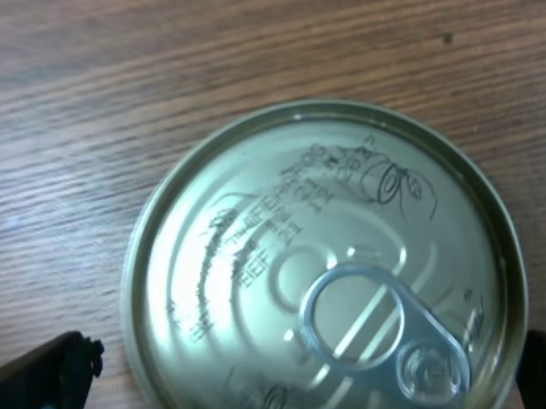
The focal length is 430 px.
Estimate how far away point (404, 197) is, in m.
0.085
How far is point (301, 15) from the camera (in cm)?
12.0
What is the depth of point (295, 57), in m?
0.120
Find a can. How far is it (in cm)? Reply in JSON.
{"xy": [324, 316], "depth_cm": 8.5}
